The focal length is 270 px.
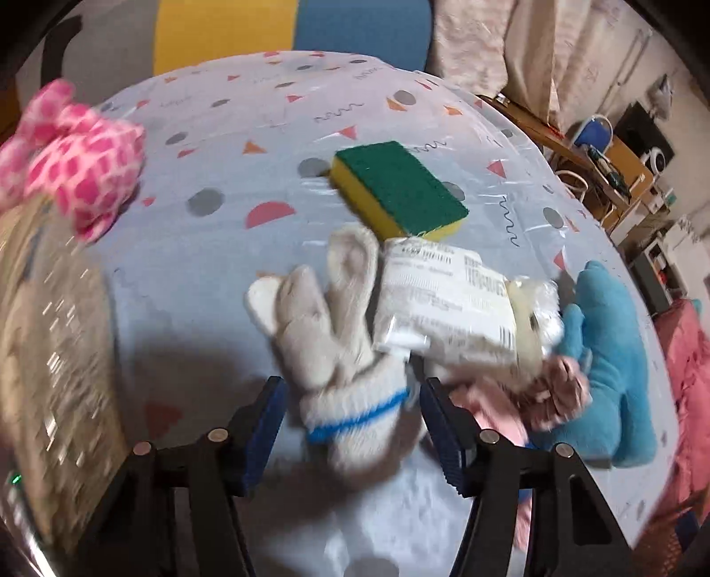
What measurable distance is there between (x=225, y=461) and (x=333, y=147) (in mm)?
282

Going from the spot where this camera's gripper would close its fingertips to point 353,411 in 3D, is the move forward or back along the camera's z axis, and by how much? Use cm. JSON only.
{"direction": "back", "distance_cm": 2.6}

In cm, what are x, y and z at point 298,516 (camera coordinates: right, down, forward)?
(-2.7, 10.6, 10.8)

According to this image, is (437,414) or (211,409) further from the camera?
(211,409)

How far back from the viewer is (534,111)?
2.049ft

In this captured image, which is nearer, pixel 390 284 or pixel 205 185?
pixel 390 284

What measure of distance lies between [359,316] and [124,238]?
200 mm

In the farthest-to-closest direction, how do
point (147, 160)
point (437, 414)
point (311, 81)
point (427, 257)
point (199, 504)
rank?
point (311, 81) > point (147, 160) > point (427, 257) > point (437, 414) > point (199, 504)

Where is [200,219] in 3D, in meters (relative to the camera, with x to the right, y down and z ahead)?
(-0.118, -0.071, 0.180)

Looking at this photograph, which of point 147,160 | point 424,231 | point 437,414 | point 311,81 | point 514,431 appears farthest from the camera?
point 311,81

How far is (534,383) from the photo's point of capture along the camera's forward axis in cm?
11.6

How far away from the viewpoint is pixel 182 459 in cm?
6.1

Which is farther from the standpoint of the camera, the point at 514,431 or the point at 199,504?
the point at 514,431

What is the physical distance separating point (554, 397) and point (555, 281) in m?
0.187

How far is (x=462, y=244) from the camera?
22.3 centimetres

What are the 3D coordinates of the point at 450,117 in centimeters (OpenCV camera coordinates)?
(13.5, -26.4, 28.7)

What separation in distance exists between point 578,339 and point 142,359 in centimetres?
28.6

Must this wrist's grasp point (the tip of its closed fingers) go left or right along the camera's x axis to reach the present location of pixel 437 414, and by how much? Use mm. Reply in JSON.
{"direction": "right", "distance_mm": 31}

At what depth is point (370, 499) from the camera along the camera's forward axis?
0.120m

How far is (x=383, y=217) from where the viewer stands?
193 mm

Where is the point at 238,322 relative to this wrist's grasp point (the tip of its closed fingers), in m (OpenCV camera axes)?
(-0.067, -0.027, 0.022)

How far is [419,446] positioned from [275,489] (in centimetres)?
8.3

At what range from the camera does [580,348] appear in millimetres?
137

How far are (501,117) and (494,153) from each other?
0.330 metres

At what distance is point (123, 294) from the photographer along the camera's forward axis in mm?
140

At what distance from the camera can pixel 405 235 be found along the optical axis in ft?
0.590

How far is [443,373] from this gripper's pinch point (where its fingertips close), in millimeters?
55
